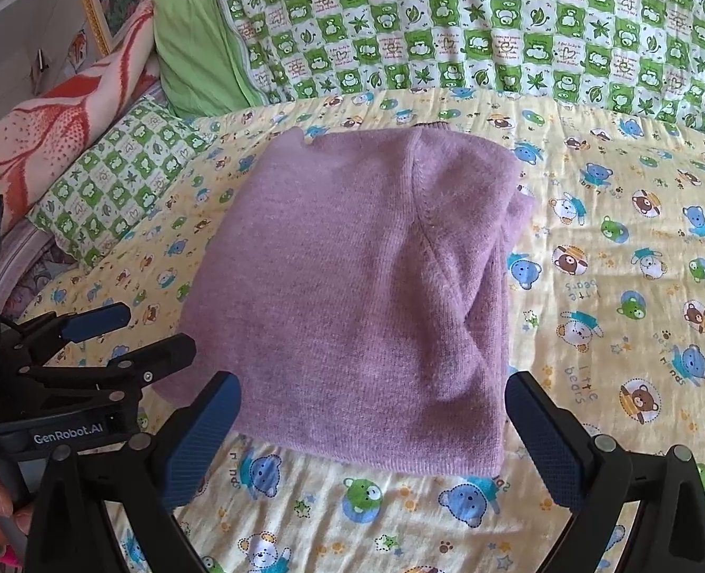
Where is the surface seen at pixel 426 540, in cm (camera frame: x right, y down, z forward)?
(3.6, 13.4, 12.9)

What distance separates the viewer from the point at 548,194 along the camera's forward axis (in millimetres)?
244

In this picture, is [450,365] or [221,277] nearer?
[450,365]

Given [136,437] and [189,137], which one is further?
[189,137]

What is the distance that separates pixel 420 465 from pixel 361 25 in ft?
1.562

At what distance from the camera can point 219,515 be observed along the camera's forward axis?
155 millimetres

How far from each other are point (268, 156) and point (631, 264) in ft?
1.066

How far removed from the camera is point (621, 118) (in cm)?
25.2

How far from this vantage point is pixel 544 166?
0.841ft

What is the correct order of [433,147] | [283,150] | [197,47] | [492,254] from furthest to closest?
[197,47] → [283,150] → [433,147] → [492,254]

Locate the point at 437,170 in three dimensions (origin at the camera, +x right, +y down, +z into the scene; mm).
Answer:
(62, -86, 223)

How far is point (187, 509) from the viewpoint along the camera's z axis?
0.522 feet

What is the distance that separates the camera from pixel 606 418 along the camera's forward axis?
5.22 inches

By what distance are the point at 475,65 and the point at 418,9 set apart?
4.05 inches

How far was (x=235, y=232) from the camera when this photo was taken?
0.216 m

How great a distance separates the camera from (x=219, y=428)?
8.9 centimetres

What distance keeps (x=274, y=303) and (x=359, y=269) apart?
0.169 ft

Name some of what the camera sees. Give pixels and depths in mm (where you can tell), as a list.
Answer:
- purple knitted sweater [365,292]: 173 mm
- green checked pillow [112,181]: 425 mm
- red-and-white blanket [49,139]
- yellow bear-print bedsheet [649,260]: 177 mm
- green checked quilt [534,23]: 238 mm
